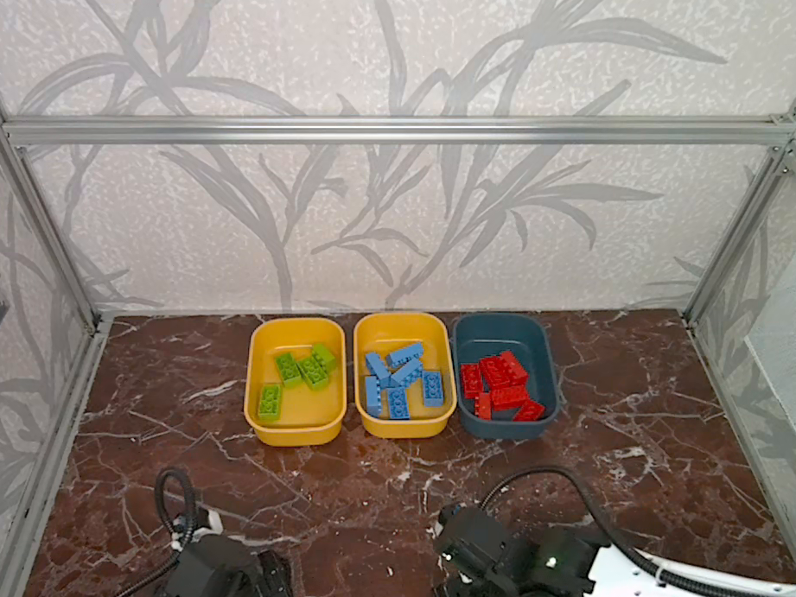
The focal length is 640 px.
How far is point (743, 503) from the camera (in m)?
0.981
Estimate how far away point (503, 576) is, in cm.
61.5
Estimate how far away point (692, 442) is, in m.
1.052
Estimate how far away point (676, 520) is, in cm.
96.2
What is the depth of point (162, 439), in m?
1.055
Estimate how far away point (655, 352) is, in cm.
117.4
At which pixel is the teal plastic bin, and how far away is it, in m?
(536, 353), 1.137 m
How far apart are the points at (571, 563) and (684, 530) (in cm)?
48.5
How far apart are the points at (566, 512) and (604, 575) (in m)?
0.439
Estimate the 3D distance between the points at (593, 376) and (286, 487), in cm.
58.0
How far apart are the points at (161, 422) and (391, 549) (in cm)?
44.4
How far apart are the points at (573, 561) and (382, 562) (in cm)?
39.5
